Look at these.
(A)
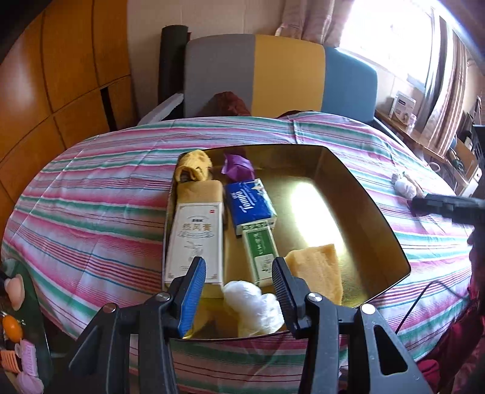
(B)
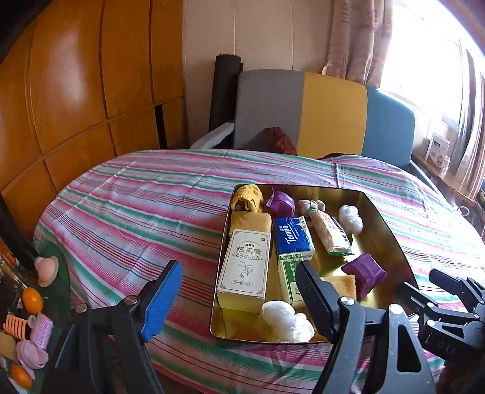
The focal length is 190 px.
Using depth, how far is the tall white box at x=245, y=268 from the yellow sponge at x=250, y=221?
0.095 m.
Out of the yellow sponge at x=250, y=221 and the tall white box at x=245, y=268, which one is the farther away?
The yellow sponge.
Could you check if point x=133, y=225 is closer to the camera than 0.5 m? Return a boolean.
True
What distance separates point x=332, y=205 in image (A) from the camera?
0.291 m.
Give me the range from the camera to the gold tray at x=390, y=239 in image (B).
0.233 m.
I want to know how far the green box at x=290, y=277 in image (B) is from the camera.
0.214 m.
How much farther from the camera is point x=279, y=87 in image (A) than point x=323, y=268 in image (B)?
0.539 m.
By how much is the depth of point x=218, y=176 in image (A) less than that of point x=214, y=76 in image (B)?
0.689 m.
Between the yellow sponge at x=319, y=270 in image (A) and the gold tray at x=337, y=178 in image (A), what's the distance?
0.198 m.
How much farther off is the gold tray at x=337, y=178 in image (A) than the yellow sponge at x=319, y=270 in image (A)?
0.125 m.
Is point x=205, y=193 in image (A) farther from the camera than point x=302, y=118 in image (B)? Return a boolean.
False
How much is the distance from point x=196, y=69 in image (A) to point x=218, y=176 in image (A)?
0.863 m.
